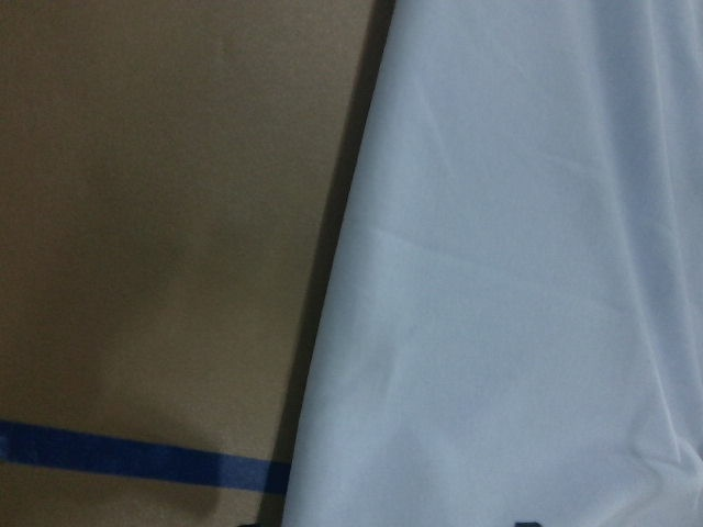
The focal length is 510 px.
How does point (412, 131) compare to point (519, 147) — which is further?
point (519, 147)

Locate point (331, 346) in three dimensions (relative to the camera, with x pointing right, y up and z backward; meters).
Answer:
(-0.007, -0.027, -0.175)

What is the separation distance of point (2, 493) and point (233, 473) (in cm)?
6.1

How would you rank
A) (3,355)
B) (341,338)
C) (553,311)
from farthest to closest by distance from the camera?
(553,311) > (341,338) > (3,355)

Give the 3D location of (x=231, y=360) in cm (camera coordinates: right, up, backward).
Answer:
(-3.7, -2.9, -15.8)

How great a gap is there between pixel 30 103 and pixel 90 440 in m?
0.088

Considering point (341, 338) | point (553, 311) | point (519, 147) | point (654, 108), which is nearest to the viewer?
point (341, 338)

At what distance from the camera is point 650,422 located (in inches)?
11.88

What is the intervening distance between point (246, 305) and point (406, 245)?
6.4 centimetres

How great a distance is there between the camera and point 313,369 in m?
0.173

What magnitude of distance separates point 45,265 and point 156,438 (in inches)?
2.25

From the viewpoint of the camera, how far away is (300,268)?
168mm

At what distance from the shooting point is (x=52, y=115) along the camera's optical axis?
12.6 cm

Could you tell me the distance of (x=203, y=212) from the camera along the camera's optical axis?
14.9cm

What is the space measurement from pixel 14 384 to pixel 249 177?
83 mm

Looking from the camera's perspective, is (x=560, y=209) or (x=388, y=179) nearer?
(x=388, y=179)

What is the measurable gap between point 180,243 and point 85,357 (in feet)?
0.129

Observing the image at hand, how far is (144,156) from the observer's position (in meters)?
0.139

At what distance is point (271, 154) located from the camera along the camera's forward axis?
0.159 m

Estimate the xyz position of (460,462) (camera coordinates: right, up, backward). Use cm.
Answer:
(4.6, -8.3, -21.5)

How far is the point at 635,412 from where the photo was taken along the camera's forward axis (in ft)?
0.958

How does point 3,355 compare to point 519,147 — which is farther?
point 519,147

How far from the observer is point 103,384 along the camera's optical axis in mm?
138
